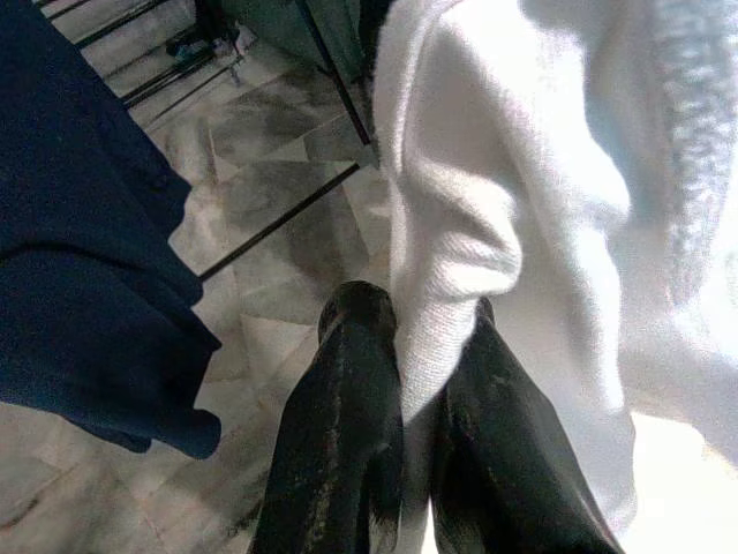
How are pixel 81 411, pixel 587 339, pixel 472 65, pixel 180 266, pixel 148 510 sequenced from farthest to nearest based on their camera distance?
pixel 148 510 > pixel 180 266 > pixel 81 411 > pixel 587 339 > pixel 472 65

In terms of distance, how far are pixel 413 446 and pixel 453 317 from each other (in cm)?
1.9

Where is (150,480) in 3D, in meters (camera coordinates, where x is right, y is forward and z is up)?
(-0.401, 0.836, -0.368)

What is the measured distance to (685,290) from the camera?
0.077m

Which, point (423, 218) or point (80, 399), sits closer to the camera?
point (423, 218)

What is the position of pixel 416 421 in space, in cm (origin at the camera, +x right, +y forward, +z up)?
(0.6, 6.5, -2.0)

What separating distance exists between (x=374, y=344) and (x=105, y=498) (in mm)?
992

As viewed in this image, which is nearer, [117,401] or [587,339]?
[587,339]

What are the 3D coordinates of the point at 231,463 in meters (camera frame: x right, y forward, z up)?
(-0.250, 0.821, -0.330)

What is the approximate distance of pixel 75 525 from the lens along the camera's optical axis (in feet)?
2.726

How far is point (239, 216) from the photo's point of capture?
1.090 m

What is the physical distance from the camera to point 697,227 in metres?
0.065

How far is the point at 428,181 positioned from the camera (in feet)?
0.205

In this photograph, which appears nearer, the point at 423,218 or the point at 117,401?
the point at 423,218

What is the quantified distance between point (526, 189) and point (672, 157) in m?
0.019

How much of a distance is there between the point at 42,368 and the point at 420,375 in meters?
0.339

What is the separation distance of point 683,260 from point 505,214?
0.105ft

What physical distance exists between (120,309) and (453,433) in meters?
0.389

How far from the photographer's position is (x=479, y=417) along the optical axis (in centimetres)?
5.9

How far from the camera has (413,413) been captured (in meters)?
0.065

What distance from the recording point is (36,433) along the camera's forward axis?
91.9 centimetres

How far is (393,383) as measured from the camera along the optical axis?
0.063 meters

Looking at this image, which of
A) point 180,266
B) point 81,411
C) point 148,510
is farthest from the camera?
point 148,510
